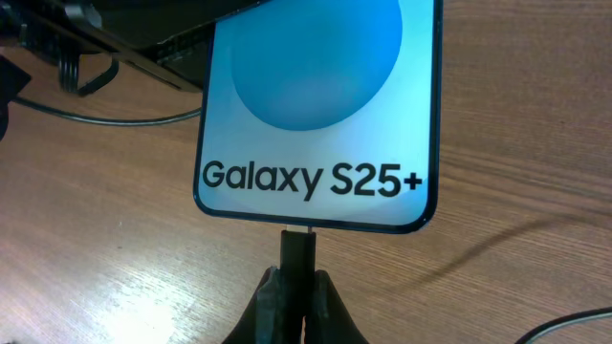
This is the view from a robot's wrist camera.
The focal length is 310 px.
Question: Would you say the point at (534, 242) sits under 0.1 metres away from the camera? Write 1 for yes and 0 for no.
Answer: 0

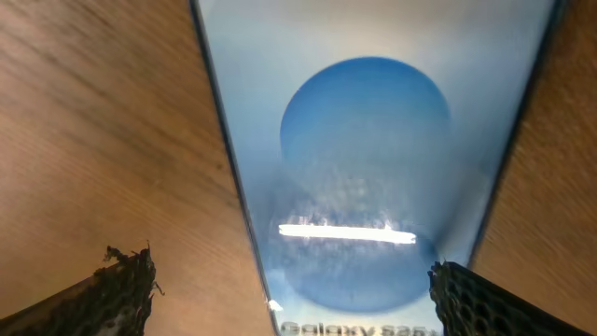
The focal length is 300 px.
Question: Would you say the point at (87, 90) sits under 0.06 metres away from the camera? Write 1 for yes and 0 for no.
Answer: 0

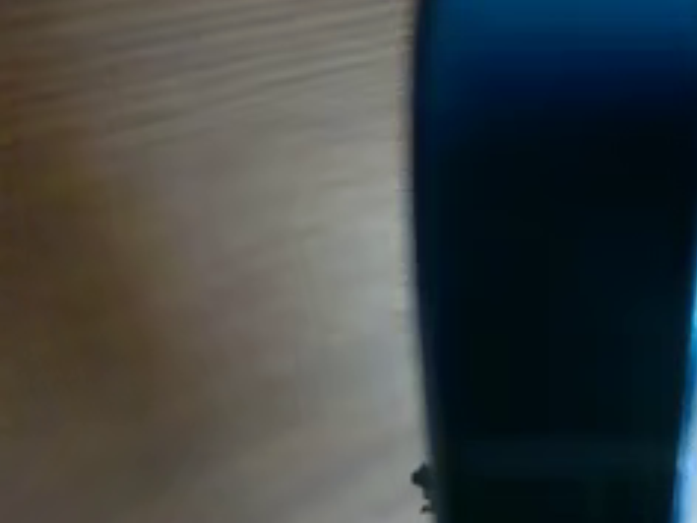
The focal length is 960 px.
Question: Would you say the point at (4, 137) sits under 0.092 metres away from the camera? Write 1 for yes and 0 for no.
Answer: 0

